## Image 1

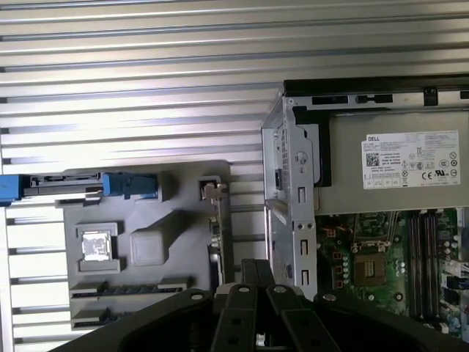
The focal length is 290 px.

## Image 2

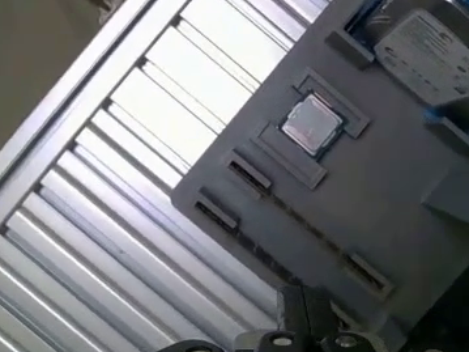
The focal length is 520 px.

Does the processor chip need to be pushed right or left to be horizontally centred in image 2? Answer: left
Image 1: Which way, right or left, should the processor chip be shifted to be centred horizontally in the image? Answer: right
